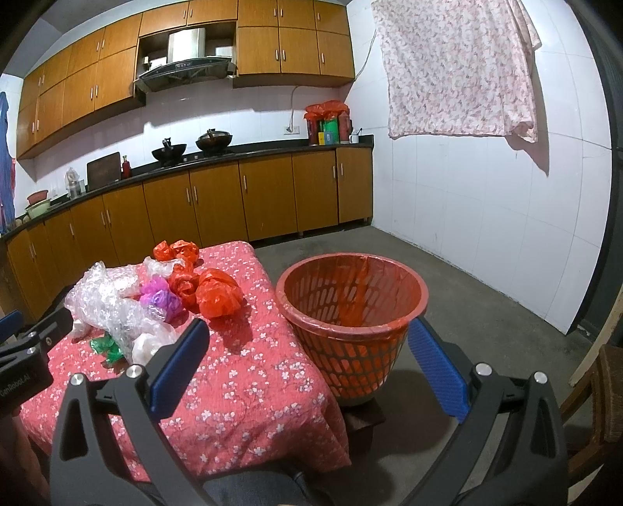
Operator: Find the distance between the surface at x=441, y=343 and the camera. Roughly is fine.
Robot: about 8 cm
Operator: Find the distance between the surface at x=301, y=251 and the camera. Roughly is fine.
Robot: about 175 cm
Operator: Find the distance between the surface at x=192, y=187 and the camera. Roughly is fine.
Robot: about 151 cm
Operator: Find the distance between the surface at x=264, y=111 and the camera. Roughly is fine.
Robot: about 193 cm
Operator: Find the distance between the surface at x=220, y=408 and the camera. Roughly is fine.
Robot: about 20 cm
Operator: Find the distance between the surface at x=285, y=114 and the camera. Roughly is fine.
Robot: about 201 cm
